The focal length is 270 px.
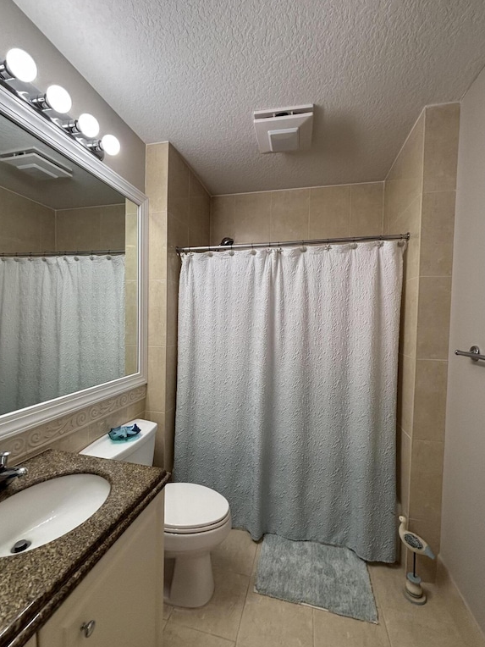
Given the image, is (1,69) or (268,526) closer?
(1,69)

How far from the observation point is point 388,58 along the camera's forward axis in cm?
109

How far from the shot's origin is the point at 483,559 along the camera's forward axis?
1.03 m

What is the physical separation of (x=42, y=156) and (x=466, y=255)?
69.7 inches

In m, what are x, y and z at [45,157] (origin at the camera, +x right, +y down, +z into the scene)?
(-0.77, -0.64, 1.05)

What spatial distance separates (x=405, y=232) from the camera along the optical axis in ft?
5.12

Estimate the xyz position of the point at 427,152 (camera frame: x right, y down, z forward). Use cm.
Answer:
(86, -80, 132)

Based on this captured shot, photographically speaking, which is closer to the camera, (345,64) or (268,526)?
(345,64)

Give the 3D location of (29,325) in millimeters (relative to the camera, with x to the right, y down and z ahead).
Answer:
(-810, 10, 1008)

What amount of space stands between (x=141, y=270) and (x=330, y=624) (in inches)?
74.8

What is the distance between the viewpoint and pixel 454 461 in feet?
4.00

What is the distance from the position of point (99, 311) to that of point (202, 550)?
3.93 ft

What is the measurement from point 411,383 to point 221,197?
1924 millimetres

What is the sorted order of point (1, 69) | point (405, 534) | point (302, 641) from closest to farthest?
point (1, 69) → point (302, 641) → point (405, 534)

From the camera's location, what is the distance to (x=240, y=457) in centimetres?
166

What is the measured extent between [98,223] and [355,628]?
2125 mm

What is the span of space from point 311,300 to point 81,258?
119 cm

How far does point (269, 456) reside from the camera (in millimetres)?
1623

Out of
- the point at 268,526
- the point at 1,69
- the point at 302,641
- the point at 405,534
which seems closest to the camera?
the point at 1,69

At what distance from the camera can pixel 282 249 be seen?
5.25ft

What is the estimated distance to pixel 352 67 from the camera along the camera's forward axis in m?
1.13

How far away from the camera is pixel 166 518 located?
3.82 feet

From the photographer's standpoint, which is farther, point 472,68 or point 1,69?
point 472,68
